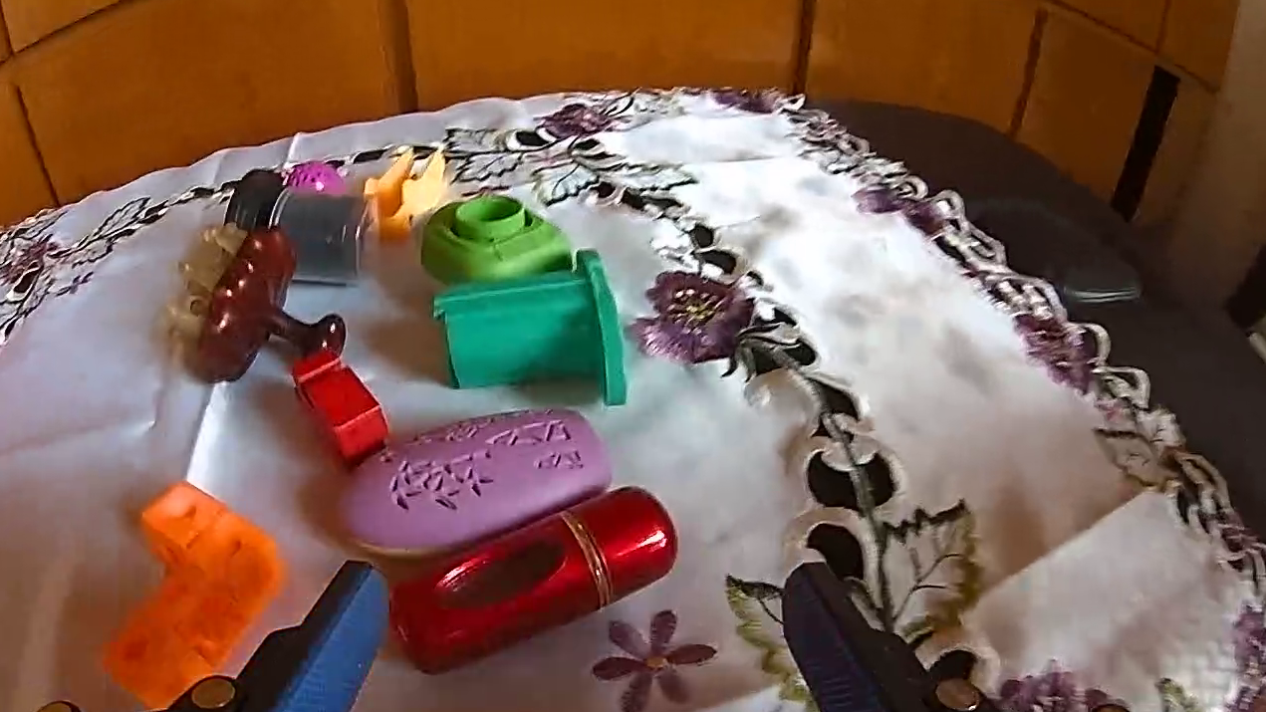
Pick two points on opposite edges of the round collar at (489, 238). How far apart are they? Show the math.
Actual size ≈ 5.6 cm
Edge pixels: (420, 250), (557, 228)
Size in the image = √((557 - 420)² + (250 - 228)²) = 139 px
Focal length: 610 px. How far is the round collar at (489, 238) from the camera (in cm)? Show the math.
Distance from the camera = focal length × actual size / size in the image = 610 × 5.6 / 139 = 24.6 cm
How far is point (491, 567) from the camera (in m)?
0.137
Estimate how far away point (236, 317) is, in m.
0.186
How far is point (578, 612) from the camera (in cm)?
13.9
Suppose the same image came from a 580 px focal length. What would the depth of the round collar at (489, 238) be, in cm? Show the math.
Distance from the camera = focal length × actual size / size in the image = 580 × 5.6 / 139 = 23.4 cm
